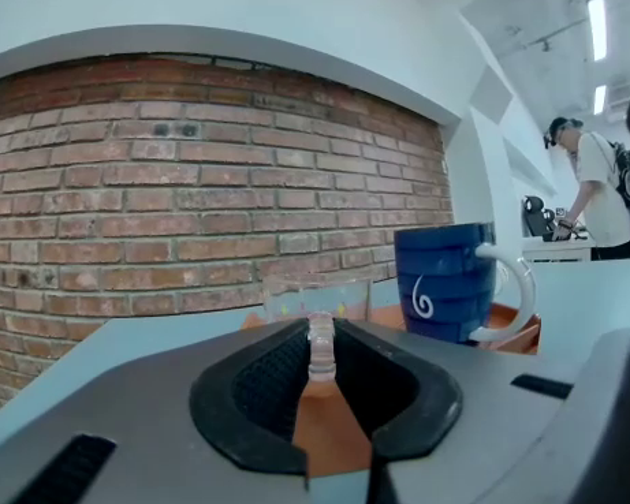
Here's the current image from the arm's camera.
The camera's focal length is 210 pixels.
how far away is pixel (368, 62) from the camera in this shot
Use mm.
474 mm
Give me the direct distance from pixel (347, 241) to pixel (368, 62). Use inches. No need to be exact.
23 in
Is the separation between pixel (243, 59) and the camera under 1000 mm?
yes
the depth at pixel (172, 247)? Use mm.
412 mm
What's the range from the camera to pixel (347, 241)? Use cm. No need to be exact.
60 cm
